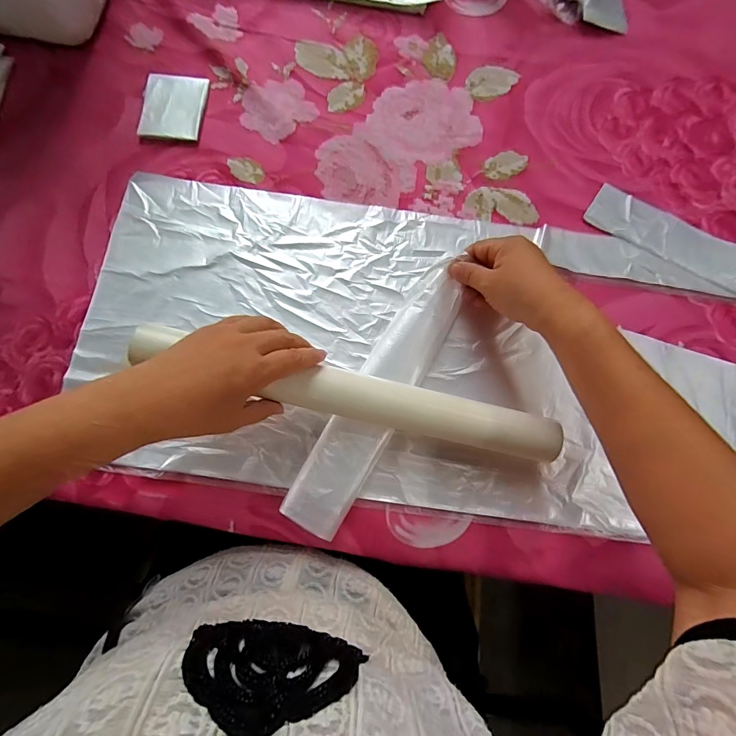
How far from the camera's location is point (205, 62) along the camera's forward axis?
1.392 ft

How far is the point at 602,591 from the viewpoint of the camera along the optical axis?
1.093 ft

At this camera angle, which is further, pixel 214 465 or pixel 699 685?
pixel 214 465

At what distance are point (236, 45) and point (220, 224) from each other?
224 millimetres

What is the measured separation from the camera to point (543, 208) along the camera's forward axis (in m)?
0.407

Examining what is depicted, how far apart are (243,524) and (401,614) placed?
0.520ft

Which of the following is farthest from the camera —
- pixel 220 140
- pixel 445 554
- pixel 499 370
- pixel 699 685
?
pixel 220 140

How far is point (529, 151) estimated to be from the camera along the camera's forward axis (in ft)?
1.384

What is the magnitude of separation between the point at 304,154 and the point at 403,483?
358mm

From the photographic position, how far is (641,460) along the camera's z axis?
0.240 metres

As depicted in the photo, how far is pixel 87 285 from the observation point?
1.229ft

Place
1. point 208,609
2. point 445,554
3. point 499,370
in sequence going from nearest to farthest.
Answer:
point 208,609 < point 445,554 < point 499,370

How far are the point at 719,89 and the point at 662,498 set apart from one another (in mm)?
510

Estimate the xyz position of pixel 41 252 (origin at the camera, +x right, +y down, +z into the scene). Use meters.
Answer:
(-0.324, -0.115, 0.377)

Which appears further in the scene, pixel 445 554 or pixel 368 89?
pixel 368 89

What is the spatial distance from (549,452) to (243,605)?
275mm

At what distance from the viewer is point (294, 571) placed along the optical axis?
0.336m

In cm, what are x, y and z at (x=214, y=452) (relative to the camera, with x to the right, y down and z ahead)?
(-14.0, 7.7, 34.5)

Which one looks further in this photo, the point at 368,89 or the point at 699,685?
the point at 368,89

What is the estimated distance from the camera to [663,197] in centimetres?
41.1

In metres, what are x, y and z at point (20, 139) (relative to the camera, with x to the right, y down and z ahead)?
(-0.367, -0.241, 0.401)

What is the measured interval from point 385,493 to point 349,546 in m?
0.053

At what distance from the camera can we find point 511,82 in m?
0.441
